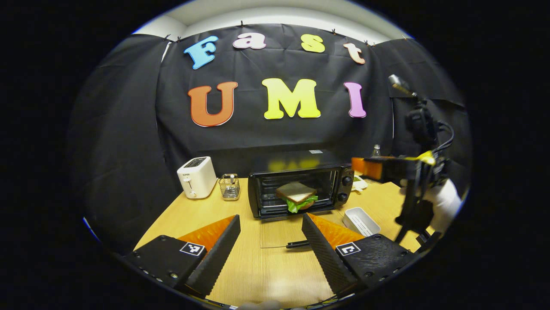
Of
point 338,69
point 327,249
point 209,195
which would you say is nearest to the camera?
point 327,249

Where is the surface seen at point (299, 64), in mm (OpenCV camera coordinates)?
(158, -637, 631)

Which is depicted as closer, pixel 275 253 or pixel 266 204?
pixel 275 253

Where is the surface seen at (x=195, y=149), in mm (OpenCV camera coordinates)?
(-445, -60, 700)

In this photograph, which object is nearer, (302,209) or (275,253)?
(275,253)

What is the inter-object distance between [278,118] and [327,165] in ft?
1.45

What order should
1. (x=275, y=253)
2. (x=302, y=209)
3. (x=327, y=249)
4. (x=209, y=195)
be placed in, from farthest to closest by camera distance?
(x=209, y=195)
(x=302, y=209)
(x=275, y=253)
(x=327, y=249)

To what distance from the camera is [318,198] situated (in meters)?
0.43

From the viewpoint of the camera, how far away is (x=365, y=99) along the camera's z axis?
0.69m

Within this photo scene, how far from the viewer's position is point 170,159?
2.284 ft

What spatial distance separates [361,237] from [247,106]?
74.0 cm

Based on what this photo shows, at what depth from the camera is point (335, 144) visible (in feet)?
2.53

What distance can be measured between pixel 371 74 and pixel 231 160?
119.0cm

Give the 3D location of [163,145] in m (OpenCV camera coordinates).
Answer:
(-0.679, -0.092, 0.647)

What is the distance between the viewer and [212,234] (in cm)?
9.3

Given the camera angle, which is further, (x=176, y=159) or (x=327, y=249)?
(x=176, y=159)

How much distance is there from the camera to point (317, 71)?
0.65 m

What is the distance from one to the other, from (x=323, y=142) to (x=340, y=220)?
520 mm

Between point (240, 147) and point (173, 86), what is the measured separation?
64.0 cm

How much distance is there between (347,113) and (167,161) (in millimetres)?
1190

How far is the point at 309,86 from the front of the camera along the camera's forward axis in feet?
2.20

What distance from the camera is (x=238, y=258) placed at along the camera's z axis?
0.25 meters

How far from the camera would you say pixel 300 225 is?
1.223 ft
